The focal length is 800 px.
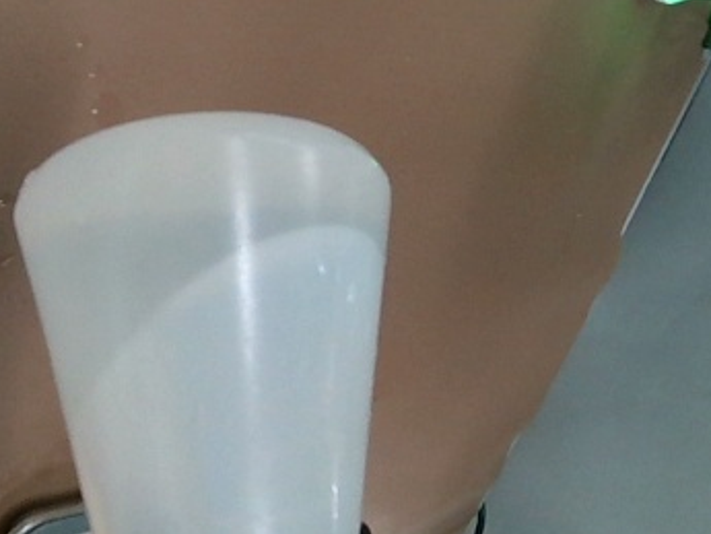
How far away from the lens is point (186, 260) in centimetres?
11.6

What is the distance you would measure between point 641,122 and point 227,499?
2.295 feet

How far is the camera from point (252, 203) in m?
0.12

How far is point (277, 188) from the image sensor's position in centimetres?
12.1

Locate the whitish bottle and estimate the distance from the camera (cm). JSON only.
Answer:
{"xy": [225, 427], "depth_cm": 12.0}

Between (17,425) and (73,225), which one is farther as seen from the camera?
(17,425)

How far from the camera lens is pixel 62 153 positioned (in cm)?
12.2

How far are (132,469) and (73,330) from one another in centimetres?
2.3

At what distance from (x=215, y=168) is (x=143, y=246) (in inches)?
0.62

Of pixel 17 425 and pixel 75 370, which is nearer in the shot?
pixel 75 370

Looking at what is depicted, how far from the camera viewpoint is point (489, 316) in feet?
2.47

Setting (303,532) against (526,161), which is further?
(526,161)

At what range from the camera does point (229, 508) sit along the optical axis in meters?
0.12

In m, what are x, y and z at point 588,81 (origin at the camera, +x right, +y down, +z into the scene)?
(0.180, -0.145, 0.633)

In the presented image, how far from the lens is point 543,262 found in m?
0.77

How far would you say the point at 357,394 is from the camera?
13.8 cm

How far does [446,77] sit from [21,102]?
0.28m

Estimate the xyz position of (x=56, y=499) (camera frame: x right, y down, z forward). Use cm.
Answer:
(-18.4, 14.3, 47.8)
